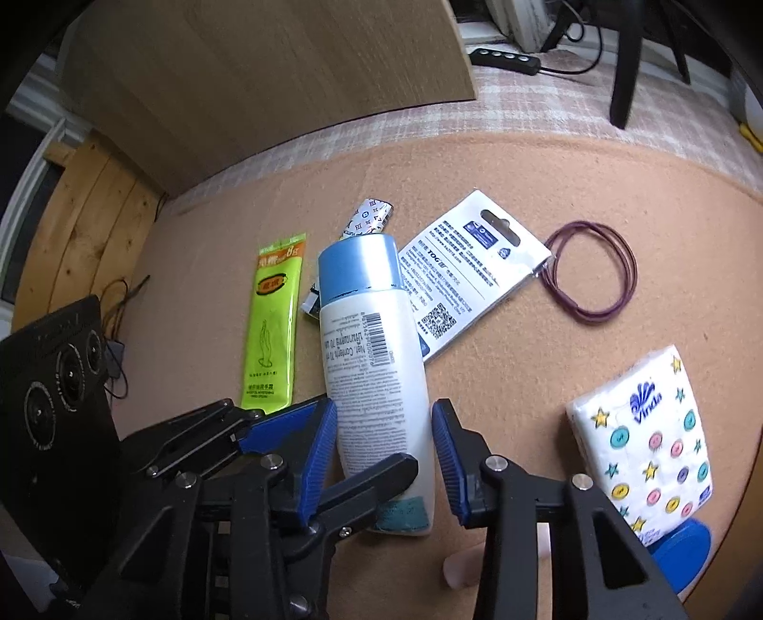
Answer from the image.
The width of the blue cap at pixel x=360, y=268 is 38 mm.
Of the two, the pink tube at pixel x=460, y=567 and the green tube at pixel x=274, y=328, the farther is the green tube.
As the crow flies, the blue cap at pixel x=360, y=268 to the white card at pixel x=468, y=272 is 52 mm.
